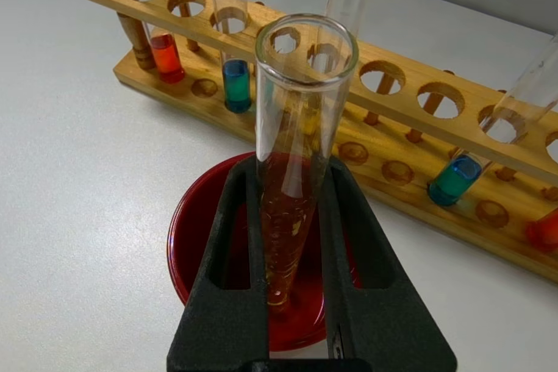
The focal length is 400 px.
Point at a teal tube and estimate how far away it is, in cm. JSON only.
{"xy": [453, 180], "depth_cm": 22.4}
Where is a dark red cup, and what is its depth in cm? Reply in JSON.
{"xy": [191, 228], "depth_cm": 16.9}
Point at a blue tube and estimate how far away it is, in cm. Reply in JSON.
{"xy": [236, 85], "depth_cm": 25.9}
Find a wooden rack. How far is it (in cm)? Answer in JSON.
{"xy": [410, 161], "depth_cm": 25.8}
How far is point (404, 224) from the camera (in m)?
0.25
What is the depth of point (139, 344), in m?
0.22
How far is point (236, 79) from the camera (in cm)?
25.4
